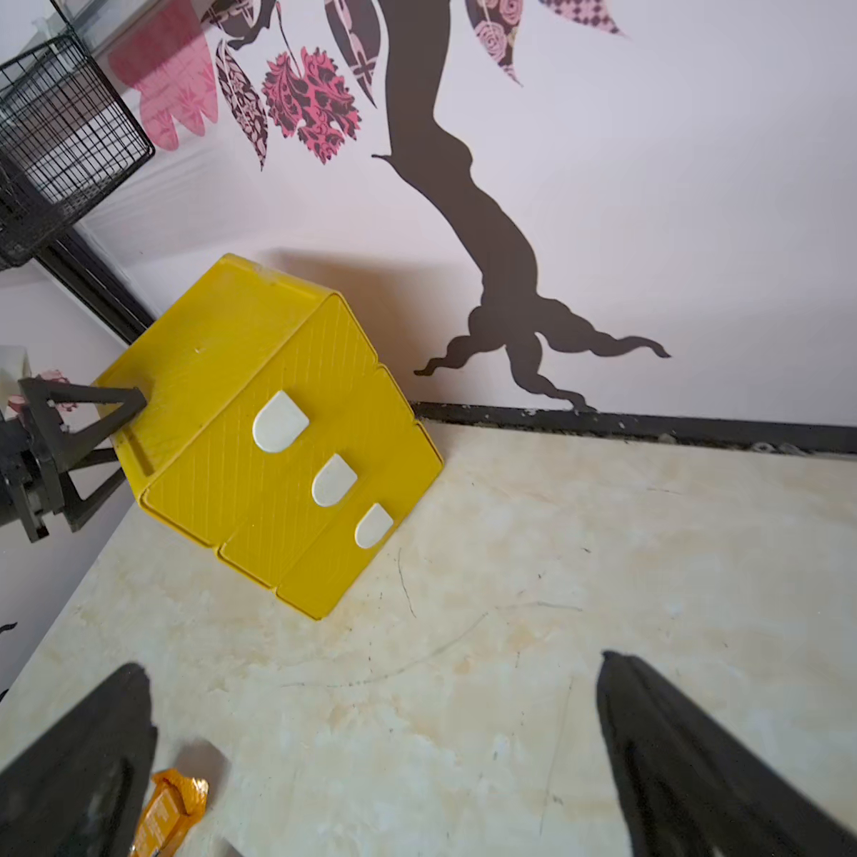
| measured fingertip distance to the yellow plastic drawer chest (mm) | 267 |
